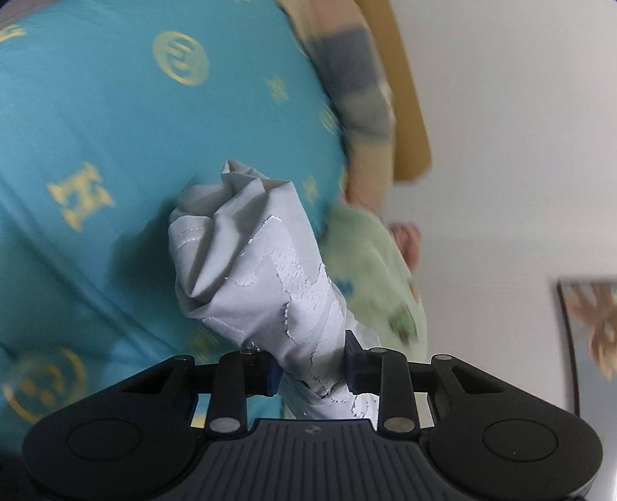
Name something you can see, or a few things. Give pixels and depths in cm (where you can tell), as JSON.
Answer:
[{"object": "white garment", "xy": [255, 268]}, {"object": "striped pillow", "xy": [350, 81], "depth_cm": 57.3}, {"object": "turquoise bed sheet", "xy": [91, 121], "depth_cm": 18.2}]

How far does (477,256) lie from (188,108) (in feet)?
4.096

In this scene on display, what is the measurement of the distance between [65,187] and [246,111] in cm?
26.8

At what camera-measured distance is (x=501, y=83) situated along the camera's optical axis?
29.85 inches

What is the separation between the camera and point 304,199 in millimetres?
523

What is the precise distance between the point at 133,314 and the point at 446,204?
4.101 ft

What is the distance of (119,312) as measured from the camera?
0.211m

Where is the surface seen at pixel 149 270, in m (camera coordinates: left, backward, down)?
(0.143, -0.241, 0.016)

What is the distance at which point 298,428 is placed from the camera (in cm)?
5.8

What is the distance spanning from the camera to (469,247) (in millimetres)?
1213

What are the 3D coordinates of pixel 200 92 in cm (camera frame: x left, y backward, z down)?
(12.5, -29.5, -18.6)

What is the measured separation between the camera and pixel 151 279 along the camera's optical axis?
0.795ft

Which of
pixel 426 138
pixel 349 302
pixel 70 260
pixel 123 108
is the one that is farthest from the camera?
pixel 426 138

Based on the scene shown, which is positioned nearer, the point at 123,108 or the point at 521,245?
the point at 123,108

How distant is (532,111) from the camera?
772 mm

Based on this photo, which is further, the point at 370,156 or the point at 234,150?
the point at 370,156

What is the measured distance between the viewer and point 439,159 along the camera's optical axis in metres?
1.064

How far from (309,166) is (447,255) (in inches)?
37.11
